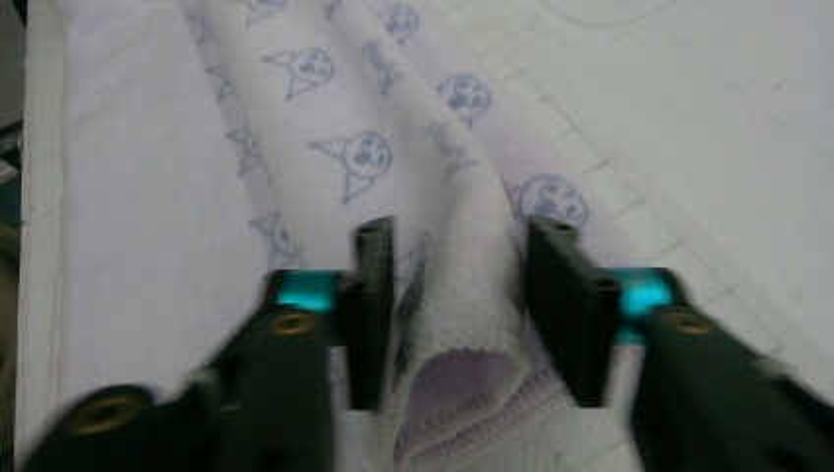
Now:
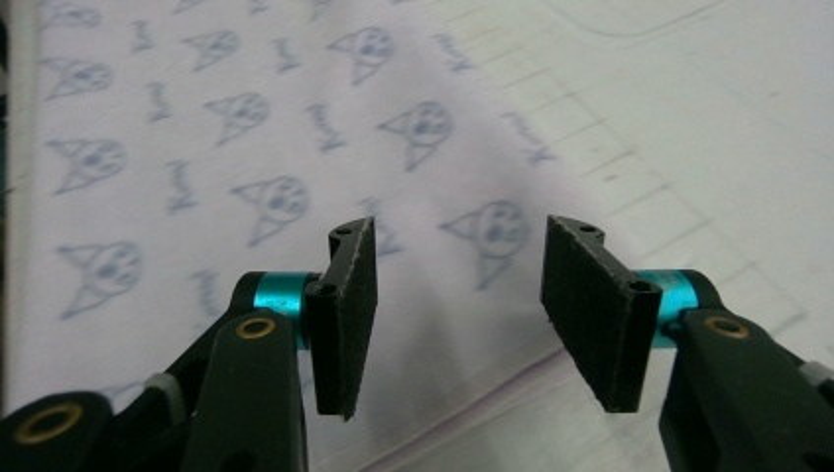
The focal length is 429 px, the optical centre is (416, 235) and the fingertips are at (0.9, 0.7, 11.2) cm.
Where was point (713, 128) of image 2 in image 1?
[702, 130]
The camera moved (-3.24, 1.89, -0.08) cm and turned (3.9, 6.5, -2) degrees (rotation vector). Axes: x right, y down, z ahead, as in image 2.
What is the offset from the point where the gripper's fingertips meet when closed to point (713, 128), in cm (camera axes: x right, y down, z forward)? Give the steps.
In image 1: (702, 130)
Lens distortion: small
Without the rotation = (702, 130) rotated by (-3.9, -6.5, 2) degrees = (636, 175)
Shift in x = 636 - 713 = -77 px
Pixels from centre = 636 - 416 = 220 px
Depth = (focal length × move right - pixels from centre × move ahead) / shift = (429 × (-3.24) - 220 × (-0.08)) / (-77) = (-1389.96 - (-17.6)) / (-77) = -1372.36 / (-77) = 17.8 cm
Right of the camera = (x - centre x) × depth / focal length = (713 - 416) × 17.8 / 429 = 12.3 cm
Down from the camera = (y - centre y) × depth / focal length = (128 - 235) × 17.8 / 429 = -4.4 cm
Offset = (right, down, depth) - fingertips = (12.3, -4.4, 17.8) - (0.9, 0.7, 11.2) = (11.4, -5.1, 6.6) cm
Is that point where the fingertips would close? no
